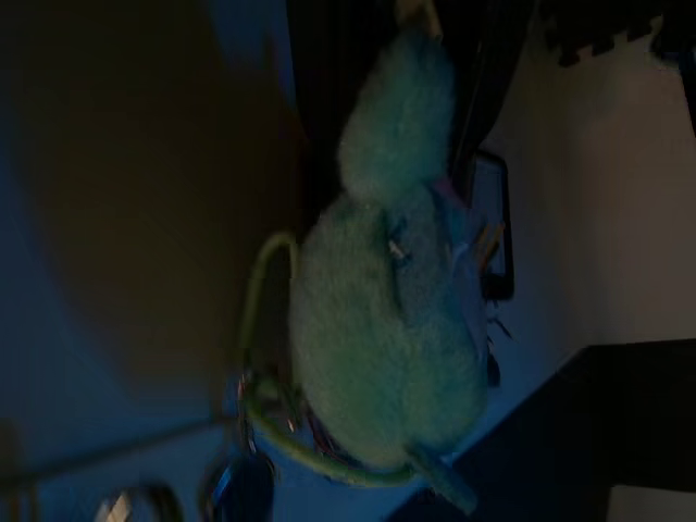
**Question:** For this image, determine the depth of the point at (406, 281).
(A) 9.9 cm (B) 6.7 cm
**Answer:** B

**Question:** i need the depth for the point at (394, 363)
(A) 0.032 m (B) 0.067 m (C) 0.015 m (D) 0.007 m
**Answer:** B

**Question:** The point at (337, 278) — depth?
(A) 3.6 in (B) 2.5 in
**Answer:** B

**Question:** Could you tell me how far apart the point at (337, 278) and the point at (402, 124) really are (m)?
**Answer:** 0.024 m

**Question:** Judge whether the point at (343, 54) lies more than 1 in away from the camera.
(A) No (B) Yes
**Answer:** B

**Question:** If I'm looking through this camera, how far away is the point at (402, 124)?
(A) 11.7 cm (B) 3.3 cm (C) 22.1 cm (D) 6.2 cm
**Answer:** D

